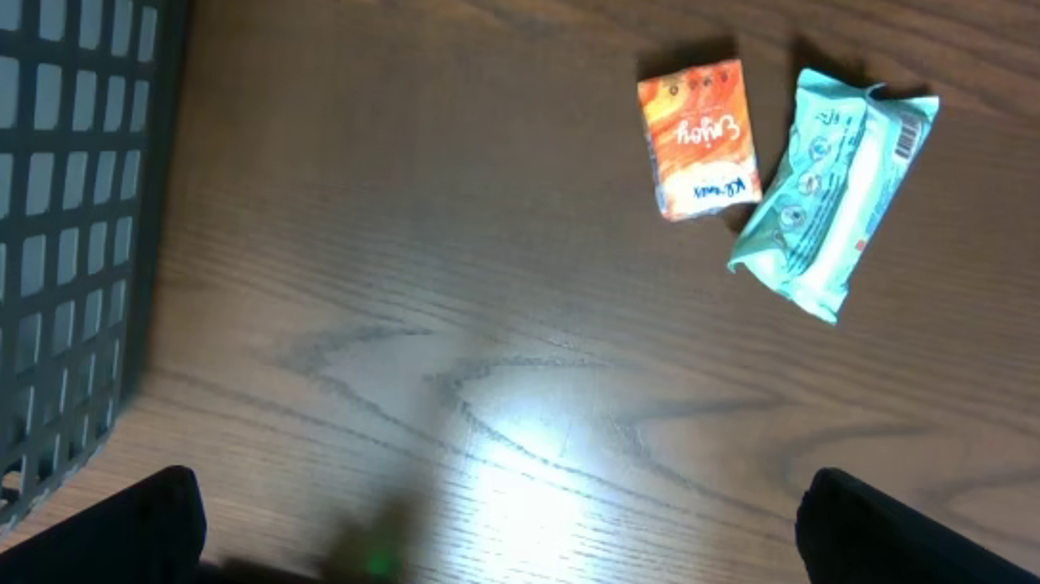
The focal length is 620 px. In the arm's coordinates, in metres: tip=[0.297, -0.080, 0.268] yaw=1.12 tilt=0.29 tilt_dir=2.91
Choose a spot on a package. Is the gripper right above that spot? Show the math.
Package: pixel (859, 136)
Where the gripper would land: (527, 258)
Gap right in the picture ≈ 0.171 m
Gap up in the picture ≈ 0.072 m
Picture right, in the arm's axes = (cos(yaw), sin(yaw)) = (cos(1.12), sin(1.12)) = (0.436, 0.900)
Picture up, in the arm's axes = (-sin(yaw), cos(yaw)) = (-0.900, 0.436)
Move = gap right × picture right + gap up × picture up = 0.171 × (0.436, 0.900) + 0.072 × (-0.900, 0.436) = (0.010, 0.185) m
Goal = tip + move = (0.297, -0.080) + (0.010, 0.185) = (0.307, 0.105) m
Distance to move = √(0.010² + 0.185²) = 0.185 m
Lined up (within 0.02 m)? 0.185 ≥ 0.02, so no
